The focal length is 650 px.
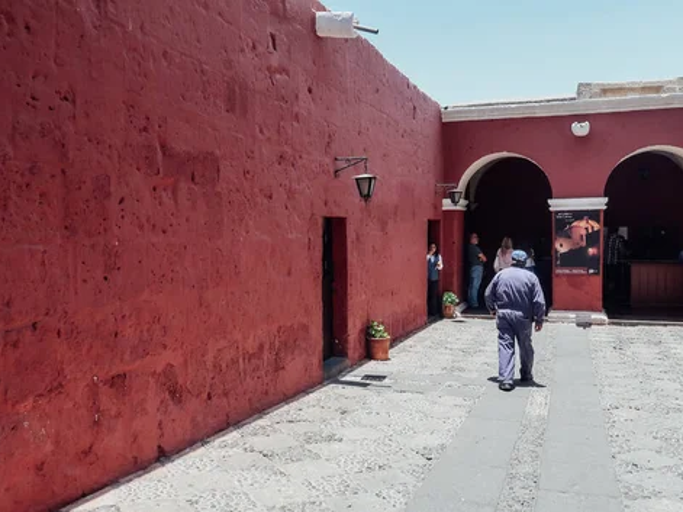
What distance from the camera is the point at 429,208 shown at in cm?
1212

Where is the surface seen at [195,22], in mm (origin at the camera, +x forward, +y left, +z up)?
(5010, 1116, 1780)

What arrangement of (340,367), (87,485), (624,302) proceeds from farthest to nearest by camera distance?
(624,302)
(340,367)
(87,485)

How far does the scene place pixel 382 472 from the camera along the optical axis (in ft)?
14.8

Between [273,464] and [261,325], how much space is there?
1.65 meters

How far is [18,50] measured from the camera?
3.49 metres

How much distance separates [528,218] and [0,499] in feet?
50.9

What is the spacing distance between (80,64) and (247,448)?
9.56 feet

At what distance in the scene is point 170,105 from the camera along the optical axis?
4.72m

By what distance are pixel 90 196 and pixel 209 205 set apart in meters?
1.29

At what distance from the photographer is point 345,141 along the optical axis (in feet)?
26.2

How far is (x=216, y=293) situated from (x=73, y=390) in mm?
1604

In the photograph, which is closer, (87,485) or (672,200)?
(87,485)

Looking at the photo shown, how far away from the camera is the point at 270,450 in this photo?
4.92 m

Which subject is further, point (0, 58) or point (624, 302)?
point (624, 302)

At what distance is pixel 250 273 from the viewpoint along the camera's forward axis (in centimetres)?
579

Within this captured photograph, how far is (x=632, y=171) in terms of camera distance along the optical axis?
54.0 ft

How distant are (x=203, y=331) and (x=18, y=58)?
241 centimetres

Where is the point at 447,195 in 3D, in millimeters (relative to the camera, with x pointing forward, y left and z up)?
(13149, -2136, 1228)

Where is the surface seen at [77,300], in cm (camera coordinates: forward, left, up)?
(390, 156, -27)

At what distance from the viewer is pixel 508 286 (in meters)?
7.09

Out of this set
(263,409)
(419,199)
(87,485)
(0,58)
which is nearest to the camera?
(0,58)

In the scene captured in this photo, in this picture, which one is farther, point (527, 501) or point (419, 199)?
point (419, 199)
